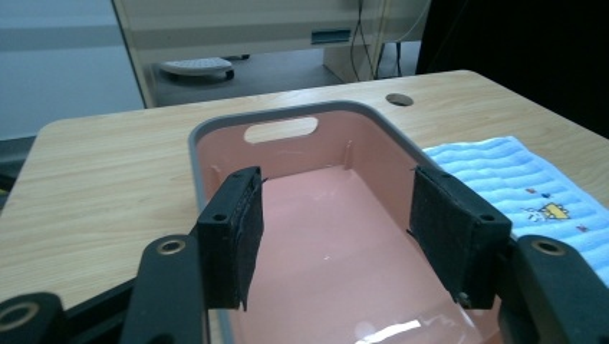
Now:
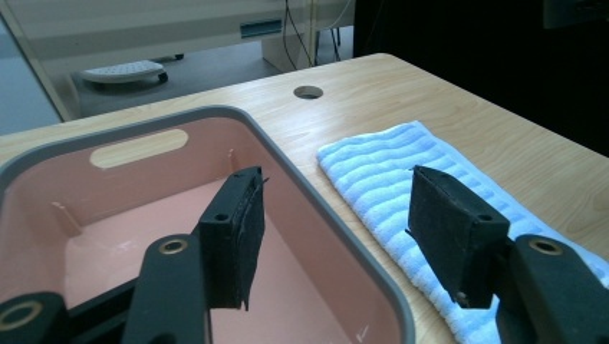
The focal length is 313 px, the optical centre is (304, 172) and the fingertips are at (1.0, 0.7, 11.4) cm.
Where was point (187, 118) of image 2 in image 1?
[322, 108]
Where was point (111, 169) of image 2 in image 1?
[256, 145]
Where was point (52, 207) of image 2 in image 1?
[212, 169]
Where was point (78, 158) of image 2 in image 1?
[237, 131]
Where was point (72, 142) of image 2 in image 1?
[237, 117]
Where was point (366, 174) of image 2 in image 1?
[468, 178]
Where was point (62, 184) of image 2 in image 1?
[221, 151]
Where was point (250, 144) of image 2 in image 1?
[372, 137]
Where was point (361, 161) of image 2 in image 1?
[461, 166]
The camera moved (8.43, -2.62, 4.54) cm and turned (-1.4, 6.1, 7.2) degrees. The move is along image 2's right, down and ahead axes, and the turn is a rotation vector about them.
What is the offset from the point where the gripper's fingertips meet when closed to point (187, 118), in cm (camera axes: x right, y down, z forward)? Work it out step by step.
In image 1: (322, 108)
Lens distortion: small
With the camera's turn undone = (322, 108) rotated by (1.4, -6.1, -7.2) degrees = (280, 100)
Disparity in x = 280 - 187 = 93 px
Pixels from centre = 280 - 304 = -24 px
Depth = (focal length * move right - pixels from centre * move ahead) / disparity = (313 * 8.43 - (-24) * 4.54) / 93 = (2638.59 - (-108.96)) / 93 = 2747.55 / 93 = 29.5 cm
Right of the camera ≈ -11.2 cm
Down from the camera ≈ -5.2 cm
Offset = (right, down, depth) - fingertips = (-11.2, -5.2, 29.5) - (1.0, 0.7, 11.4) = (-12.2, -5.9, 18.1) cm
Between the fingers? no
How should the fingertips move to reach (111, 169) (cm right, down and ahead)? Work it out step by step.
In image 1: (256, 145)
Lens distortion: small
With the camera's turn undone = (256, 145) rotated by (1.4, -6.1, -7.2) degrees = (218, 145)
Disparity in x = 218 - 111 = 107 px
Pixels from centre = 218 - 304 = -86 px
Depth = (focal length * move right - pixels from centre * move ahead) / disparity = (313 * 8.43 - (-86) * 4.54) / 107 = (2638.59 - (-390.44)) / 107 = 3029.03 / 107 = 28.3 cm
Right of the camera ≈ -17.7 cm
Down from the camera ≈ -0.2 cm
Offset = (right, down, depth) - fingertips = (-17.7, -0.2, 28.3) - (1.0, 0.7, 11.4) = (-18.7, -0.9, 16.9) cm
Between the fingers? no
